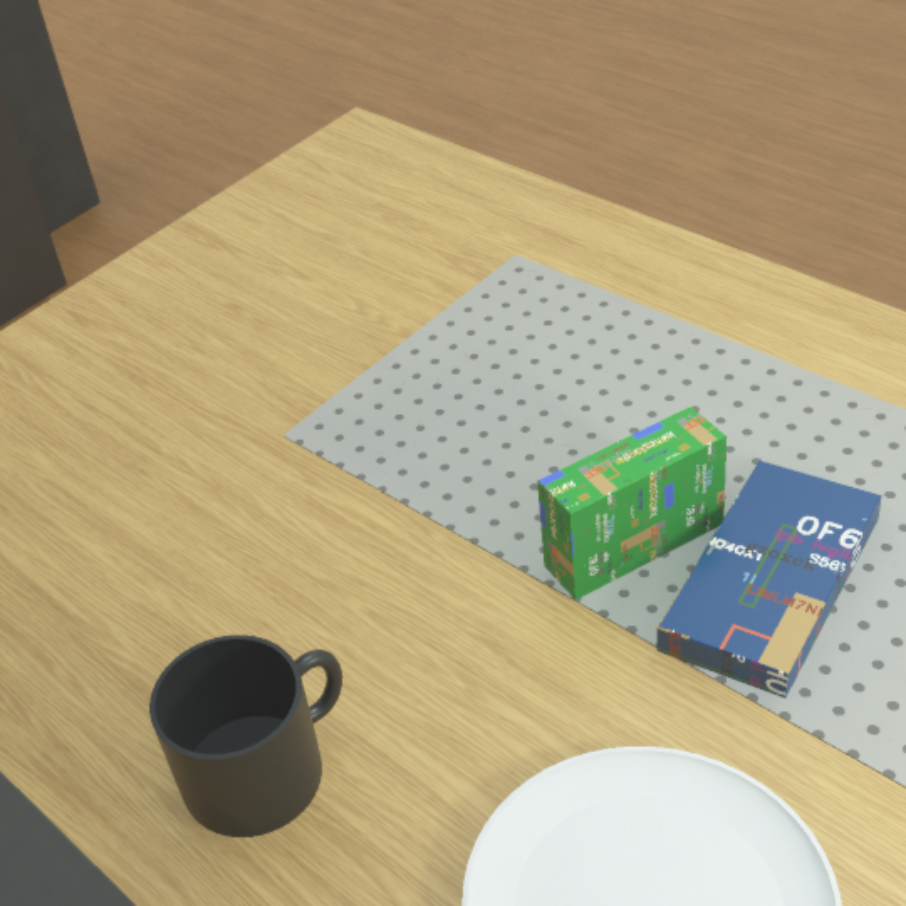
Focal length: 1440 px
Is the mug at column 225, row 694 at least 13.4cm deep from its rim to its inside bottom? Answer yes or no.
no
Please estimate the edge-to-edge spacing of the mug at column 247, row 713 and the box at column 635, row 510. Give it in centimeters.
16.0cm
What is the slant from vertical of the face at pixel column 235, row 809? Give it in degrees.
1 deg
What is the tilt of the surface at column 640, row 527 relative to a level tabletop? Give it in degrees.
90 deg
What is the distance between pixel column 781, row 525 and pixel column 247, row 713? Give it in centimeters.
35.2cm
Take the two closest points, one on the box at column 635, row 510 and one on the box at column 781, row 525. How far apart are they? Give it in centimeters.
0.6cm
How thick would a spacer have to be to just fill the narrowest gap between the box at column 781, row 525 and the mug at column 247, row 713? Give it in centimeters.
18.9cm
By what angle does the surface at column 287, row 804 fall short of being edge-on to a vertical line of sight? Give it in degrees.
1 deg
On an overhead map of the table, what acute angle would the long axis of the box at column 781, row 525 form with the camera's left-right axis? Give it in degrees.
60 deg
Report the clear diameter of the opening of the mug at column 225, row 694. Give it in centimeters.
8.0cm
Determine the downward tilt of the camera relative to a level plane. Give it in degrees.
42 deg
